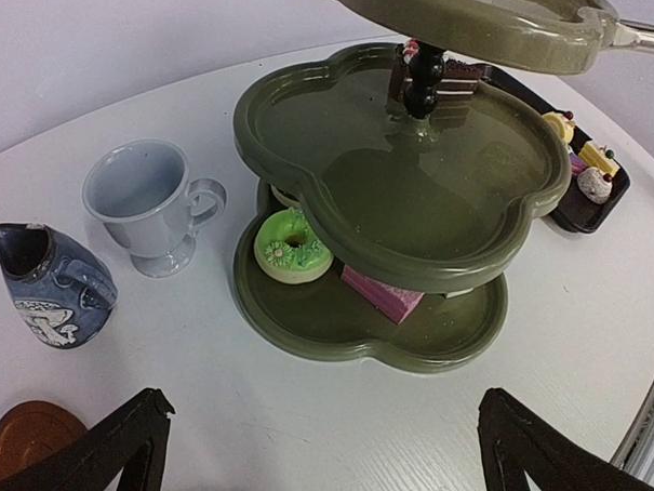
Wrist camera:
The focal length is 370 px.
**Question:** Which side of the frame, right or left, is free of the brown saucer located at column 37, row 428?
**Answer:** right

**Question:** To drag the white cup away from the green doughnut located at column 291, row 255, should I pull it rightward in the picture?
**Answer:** no

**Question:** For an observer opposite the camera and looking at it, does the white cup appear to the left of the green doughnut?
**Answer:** no

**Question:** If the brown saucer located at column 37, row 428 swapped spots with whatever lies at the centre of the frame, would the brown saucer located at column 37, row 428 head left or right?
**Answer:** right

